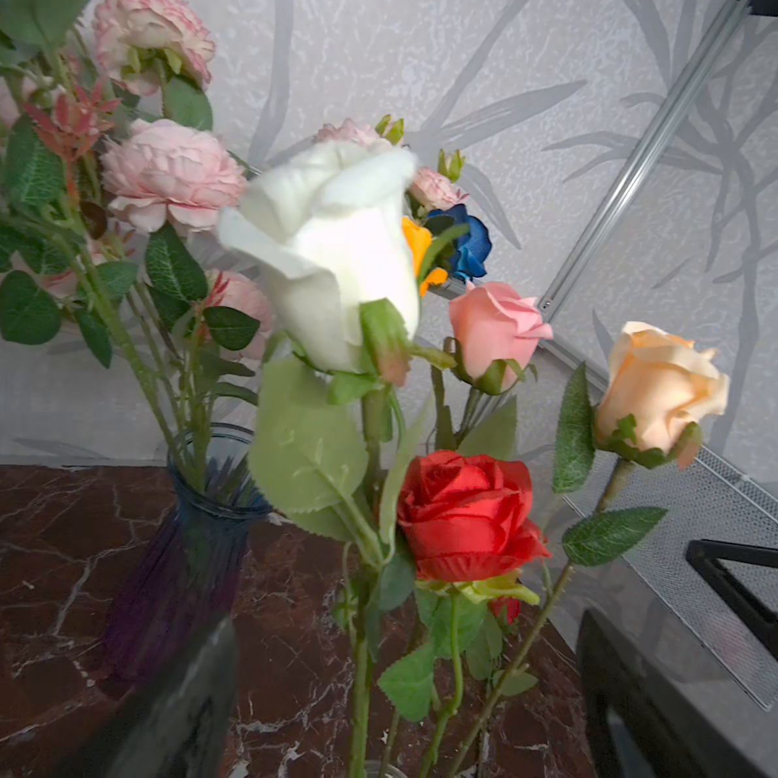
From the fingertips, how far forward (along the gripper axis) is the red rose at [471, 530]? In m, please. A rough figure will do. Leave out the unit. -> 0.08
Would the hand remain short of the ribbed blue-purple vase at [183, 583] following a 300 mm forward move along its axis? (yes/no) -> no
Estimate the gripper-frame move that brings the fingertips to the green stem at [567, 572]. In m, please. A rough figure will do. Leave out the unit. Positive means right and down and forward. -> 0.08, 0.08, 0.09
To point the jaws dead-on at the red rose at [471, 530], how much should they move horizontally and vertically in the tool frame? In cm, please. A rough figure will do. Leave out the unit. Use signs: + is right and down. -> 3, 5
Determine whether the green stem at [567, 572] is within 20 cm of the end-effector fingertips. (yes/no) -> yes
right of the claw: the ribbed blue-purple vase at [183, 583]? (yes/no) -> no
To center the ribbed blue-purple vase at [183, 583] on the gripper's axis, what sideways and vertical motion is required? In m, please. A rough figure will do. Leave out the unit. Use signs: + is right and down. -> -0.18, 0.21
